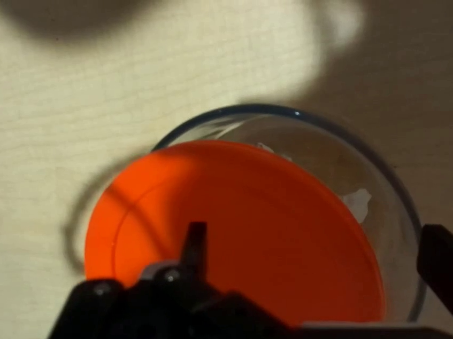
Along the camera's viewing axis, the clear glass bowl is 0.24 metres out.
